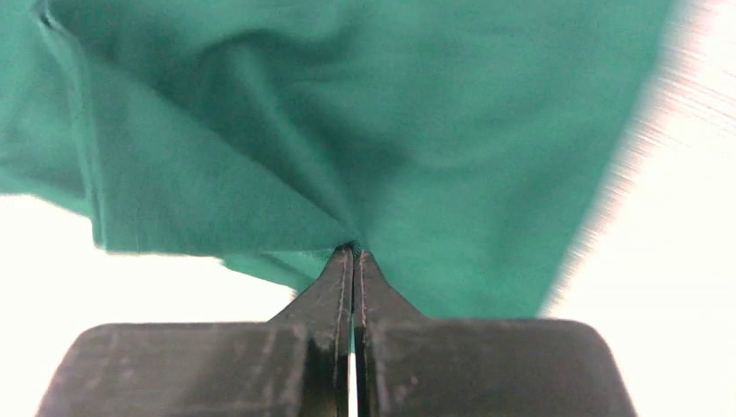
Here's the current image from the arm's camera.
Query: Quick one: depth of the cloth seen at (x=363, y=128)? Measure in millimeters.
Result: 289 mm, roughly.
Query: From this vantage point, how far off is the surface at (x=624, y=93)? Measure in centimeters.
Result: It's about 26.3 cm away.
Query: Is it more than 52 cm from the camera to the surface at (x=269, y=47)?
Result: No
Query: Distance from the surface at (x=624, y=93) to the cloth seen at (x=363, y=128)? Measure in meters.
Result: They're about 0.182 m apart.
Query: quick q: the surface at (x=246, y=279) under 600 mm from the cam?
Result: Yes
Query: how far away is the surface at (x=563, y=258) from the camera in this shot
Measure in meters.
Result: That's 0.302 m.
